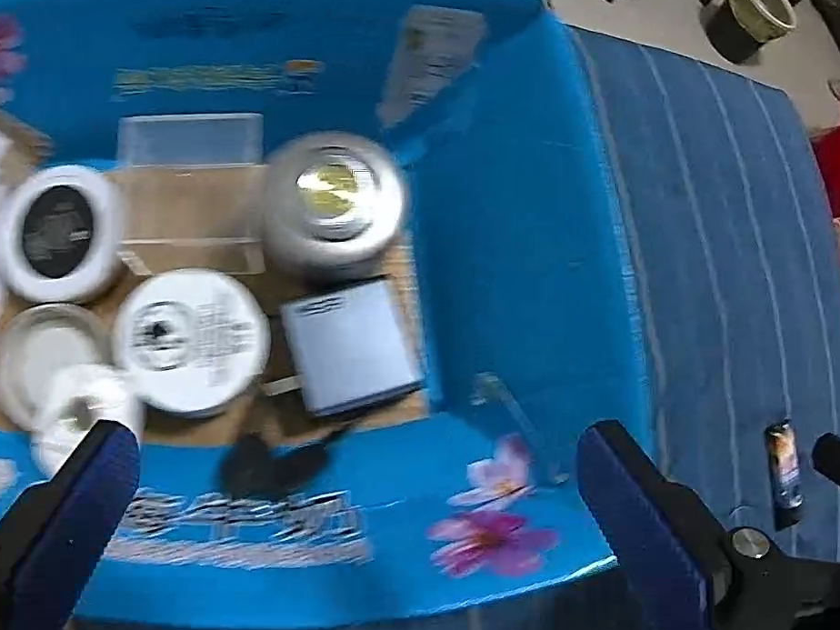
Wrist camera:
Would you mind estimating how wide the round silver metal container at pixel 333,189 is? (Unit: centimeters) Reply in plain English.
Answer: Edge to edge, the round silver metal container at pixel 333,189 spans 6.3 cm.
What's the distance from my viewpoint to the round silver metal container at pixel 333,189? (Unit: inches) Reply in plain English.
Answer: Looking through the camera, the round silver metal container at pixel 333,189 is about 9.7 in away.
